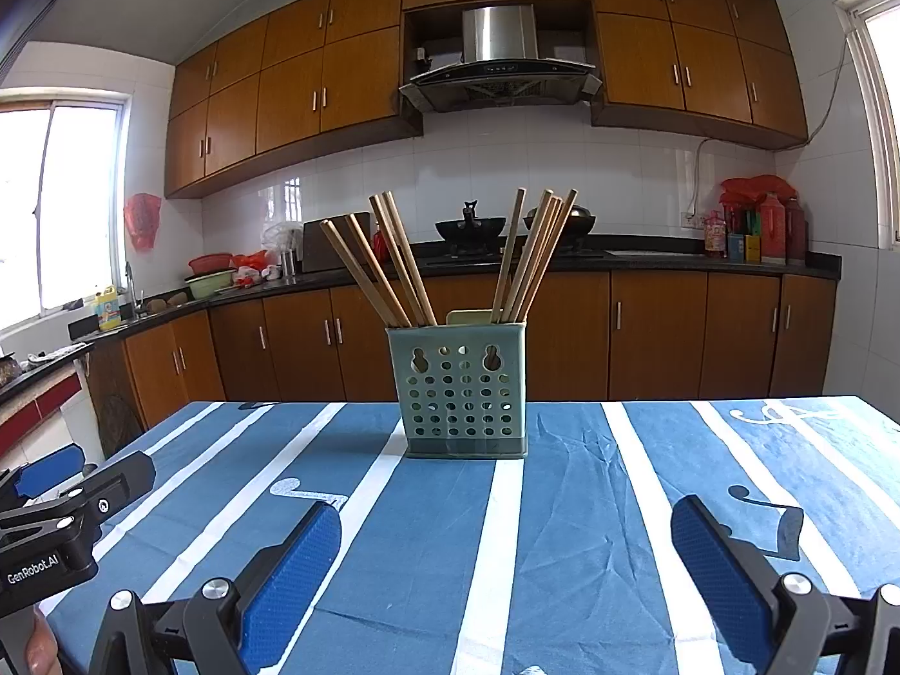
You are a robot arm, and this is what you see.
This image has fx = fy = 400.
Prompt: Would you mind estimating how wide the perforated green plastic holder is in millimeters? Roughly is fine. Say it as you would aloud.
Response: one hundred twenty-eight millimetres

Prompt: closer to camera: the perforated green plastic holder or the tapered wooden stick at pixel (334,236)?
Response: the tapered wooden stick

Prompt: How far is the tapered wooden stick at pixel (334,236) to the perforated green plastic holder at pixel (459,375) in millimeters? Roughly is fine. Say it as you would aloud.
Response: one hundred seventy-five millimetres

